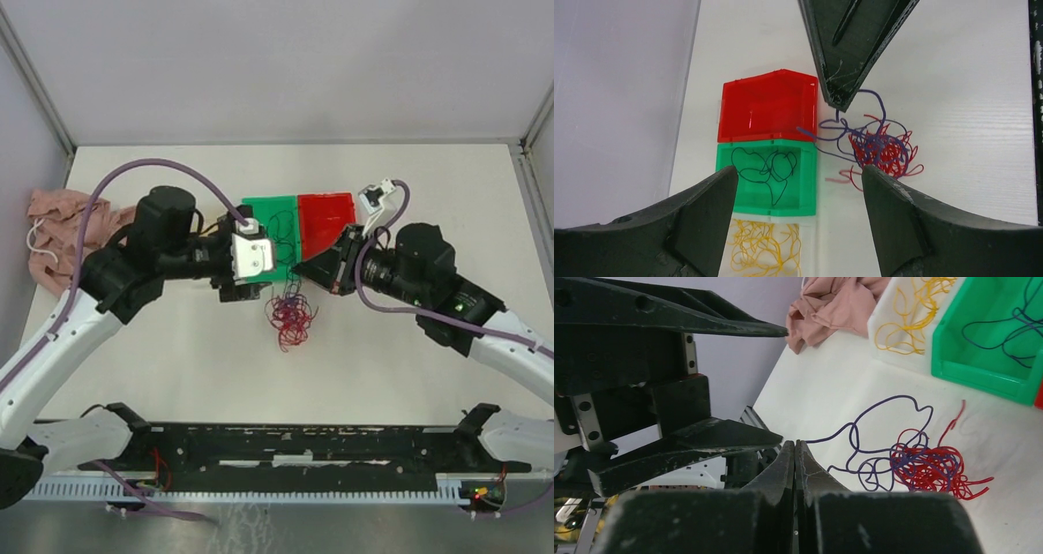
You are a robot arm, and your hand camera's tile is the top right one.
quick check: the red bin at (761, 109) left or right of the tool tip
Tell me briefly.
Hmm, left.

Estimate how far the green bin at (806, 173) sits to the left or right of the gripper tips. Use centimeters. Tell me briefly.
Something like 0.9 centimetres right.

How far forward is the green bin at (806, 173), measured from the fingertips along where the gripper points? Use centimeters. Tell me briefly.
That'd be 13.8 centimetres.

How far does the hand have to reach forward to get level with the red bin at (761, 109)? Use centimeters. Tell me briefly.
About 30.4 centimetres along the axis.

